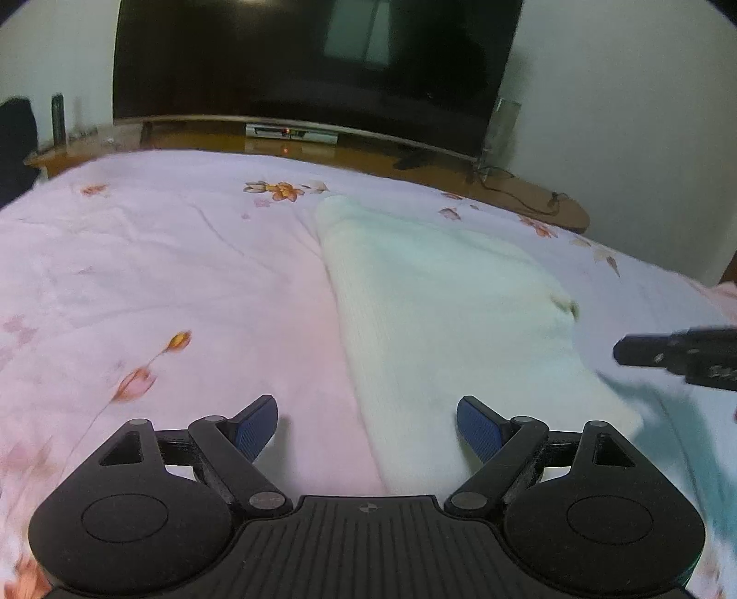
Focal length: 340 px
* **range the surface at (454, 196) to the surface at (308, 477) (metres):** 0.48
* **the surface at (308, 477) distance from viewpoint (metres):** 0.15
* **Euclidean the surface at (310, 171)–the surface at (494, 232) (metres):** 0.27
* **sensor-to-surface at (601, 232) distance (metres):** 1.20
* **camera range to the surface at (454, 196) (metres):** 0.51
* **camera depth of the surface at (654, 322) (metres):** 0.36
